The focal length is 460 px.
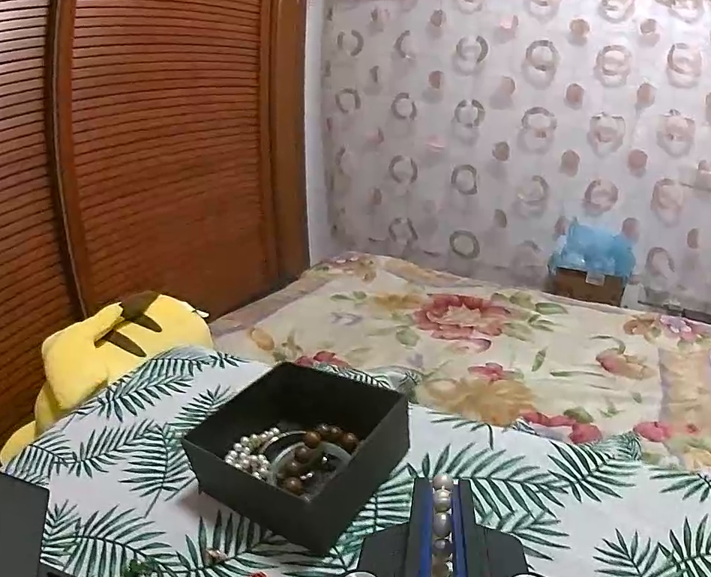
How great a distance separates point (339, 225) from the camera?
2.533 metres

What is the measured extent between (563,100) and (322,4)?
135.6 centimetres

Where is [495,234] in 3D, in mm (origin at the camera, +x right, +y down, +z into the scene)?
(651, -268, 2124)

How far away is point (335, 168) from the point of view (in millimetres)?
2434

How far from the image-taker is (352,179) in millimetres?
2408

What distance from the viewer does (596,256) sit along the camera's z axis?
1823 mm

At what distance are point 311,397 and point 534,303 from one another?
108.3cm

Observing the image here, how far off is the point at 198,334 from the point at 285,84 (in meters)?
1.030

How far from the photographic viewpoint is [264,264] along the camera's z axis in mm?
1528

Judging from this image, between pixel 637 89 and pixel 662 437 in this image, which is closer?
pixel 662 437

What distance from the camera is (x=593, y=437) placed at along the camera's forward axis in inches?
28.45

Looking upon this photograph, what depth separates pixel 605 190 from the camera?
1.818 meters

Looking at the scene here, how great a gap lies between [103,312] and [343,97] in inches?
72.97

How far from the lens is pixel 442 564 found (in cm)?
10.1

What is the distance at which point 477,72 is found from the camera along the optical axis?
193.1 centimetres

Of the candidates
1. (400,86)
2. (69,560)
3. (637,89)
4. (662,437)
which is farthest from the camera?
(400,86)

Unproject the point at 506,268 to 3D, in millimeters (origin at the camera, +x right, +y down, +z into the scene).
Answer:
(717, -108, 2143)

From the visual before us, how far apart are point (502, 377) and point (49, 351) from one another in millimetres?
909

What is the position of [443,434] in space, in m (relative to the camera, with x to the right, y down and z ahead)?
(0.074, 0.123, 0.372)

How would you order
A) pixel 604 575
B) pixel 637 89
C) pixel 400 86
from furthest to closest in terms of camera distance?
pixel 400 86, pixel 637 89, pixel 604 575

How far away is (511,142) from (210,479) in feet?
6.566

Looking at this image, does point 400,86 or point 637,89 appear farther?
point 400,86

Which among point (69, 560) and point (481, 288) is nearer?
point (69, 560)
